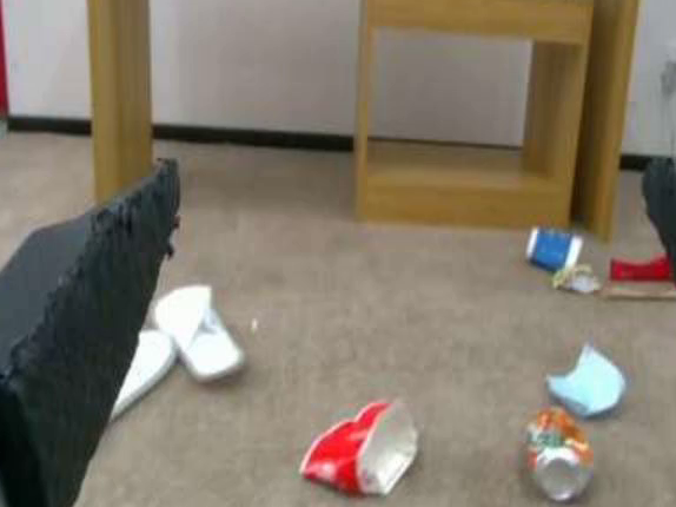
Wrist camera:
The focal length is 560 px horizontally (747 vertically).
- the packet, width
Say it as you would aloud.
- Five inches
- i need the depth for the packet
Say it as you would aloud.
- Twenty-seven inches
